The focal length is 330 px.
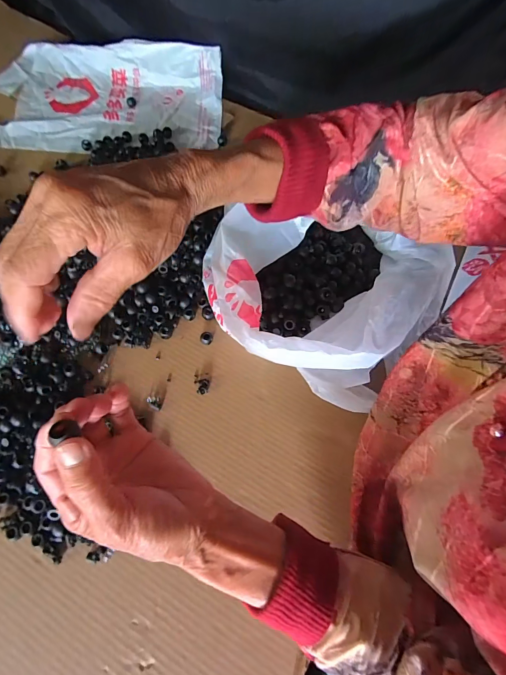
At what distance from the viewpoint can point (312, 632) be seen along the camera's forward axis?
0.217 m

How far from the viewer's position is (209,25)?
1.762 feet

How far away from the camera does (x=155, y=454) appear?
0.220 metres

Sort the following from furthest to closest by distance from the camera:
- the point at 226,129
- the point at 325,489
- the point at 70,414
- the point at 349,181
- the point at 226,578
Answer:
the point at 226,129 → the point at 325,489 → the point at 349,181 → the point at 226,578 → the point at 70,414

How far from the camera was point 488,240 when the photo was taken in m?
0.291

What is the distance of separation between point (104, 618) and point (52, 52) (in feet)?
2.768

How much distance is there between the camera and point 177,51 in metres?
0.572

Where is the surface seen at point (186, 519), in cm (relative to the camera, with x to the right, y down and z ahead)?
(-4.1, 10.9, 19.2)

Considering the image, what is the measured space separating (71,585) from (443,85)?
2.367 feet

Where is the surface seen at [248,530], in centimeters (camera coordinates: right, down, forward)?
(-0.5, 13.3, 22.5)

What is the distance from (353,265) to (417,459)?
0.720ft

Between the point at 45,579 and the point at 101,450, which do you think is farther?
the point at 45,579

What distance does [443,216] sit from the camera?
29.1cm

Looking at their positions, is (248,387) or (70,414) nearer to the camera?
(70,414)

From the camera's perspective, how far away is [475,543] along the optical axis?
0.652 ft

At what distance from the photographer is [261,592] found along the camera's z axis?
0.213m

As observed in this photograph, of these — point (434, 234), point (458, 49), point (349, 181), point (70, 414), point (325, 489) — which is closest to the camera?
point (70, 414)

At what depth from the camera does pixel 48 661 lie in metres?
0.258

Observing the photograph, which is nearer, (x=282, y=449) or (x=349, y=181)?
(x=349, y=181)

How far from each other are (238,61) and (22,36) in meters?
0.470

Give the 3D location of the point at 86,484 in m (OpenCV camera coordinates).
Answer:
(-0.083, 0.073, 0.154)

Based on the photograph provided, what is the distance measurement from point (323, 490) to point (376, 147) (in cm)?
31.1

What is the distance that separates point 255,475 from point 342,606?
14.2cm
